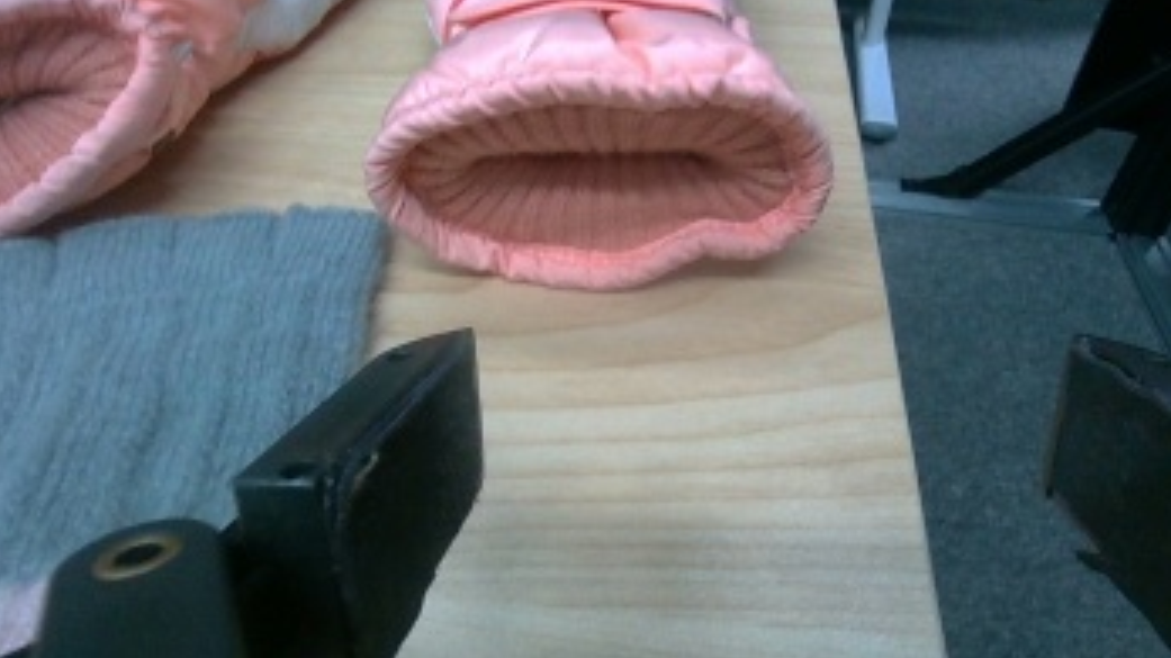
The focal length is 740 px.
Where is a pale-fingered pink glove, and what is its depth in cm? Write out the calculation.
Location: (598, 150)
Endpoints: (389, 113), (808, 113)
Size in the image = 808 - 389 = 419 px
Actual size ≈ 8.4 cm
Distance = focal length * actual size / size in the image = 740 * 8.4 / 419 = 14.8 cm
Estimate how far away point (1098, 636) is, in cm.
74.5
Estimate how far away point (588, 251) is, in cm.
17.3
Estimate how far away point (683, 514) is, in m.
0.134
